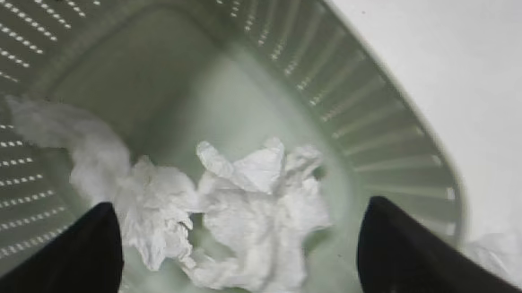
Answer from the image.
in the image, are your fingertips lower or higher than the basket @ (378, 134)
lower
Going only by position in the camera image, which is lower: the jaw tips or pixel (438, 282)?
pixel (438, 282)
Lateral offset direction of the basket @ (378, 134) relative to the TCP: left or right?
right
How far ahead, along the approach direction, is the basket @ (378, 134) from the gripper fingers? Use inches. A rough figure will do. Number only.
5
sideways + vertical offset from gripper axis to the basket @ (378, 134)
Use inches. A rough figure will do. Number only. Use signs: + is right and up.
(3, -1)
